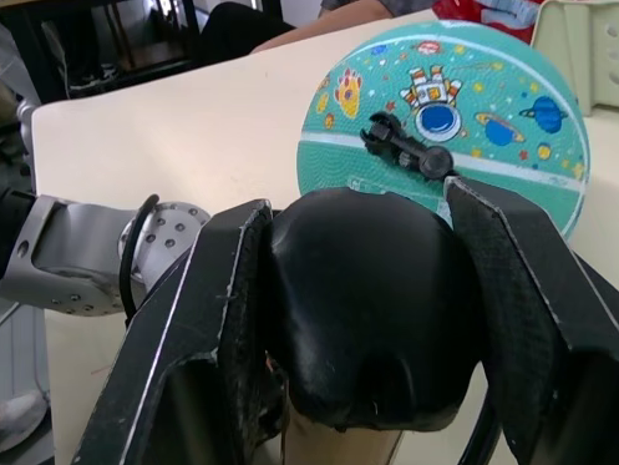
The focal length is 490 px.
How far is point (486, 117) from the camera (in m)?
0.228
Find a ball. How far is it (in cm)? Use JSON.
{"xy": [468, 91], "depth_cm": 23.2}
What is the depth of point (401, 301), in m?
0.071
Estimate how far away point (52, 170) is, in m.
0.491
